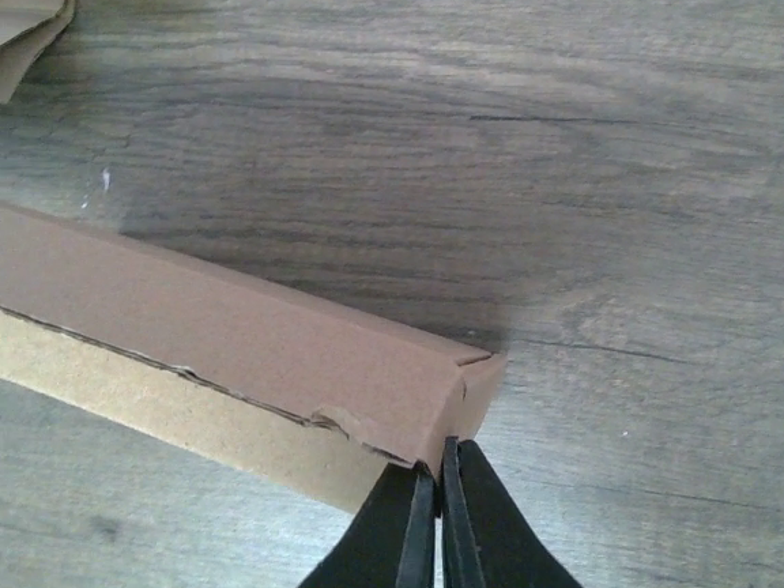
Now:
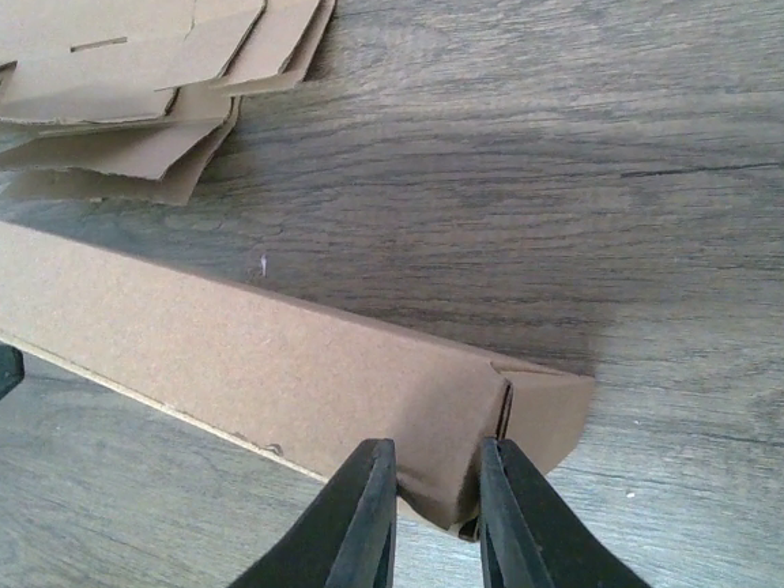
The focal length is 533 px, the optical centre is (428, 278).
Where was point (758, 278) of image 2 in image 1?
[572, 213]
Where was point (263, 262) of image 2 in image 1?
[105, 176]
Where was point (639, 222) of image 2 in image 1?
[482, 160]
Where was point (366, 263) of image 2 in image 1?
[224, 183]
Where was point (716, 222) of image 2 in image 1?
[544, 164]
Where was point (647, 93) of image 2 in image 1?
[496, 47]
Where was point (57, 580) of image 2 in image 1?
out of view
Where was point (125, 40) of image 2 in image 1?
out of view
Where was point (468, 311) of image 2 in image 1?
[327, 233]
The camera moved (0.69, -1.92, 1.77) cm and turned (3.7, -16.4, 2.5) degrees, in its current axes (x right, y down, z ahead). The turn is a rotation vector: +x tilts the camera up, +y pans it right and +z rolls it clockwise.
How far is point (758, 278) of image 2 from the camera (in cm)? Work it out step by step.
Same point in image 1: (572, 213)
Lens distortion: small
Corrected for the turn = (572, 213) rotated by (-3.7, 16.4, -2.5) degrees = (750, 231)
Disparity in y = 231 - 278 = -47 px
Pixels from centre = 231 - 278 = -47 px
Depth = (focal length * move down - pixels from centre * move ahead) / disparity = (533 * (-1.92) - (-47) * 1.77) / (-47) = (-1023.36 - (-83.19)) / (-47) = -940.17 / (-47) = 20.0 cm
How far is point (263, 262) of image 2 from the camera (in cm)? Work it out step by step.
Same point in image 1: (105, 176)
Lens distortion: small
Corrected for the turn = (105, 176) rotated by (-3.7, 16.4, -2.5) degrees = (286, 230)
Disparity in y = 230 - 262 = -32 px
Pixels from centre = 230 - 278 = -48 px
Depth = (focal length * move down - pixels from centre * move ahead) / disparity = (533 * (-1.92) - (-48) * 1.77) / (-32) = (-1023.36 - (-84.96)) / (-32) = -938.4 / (-32) = 29.3 cm
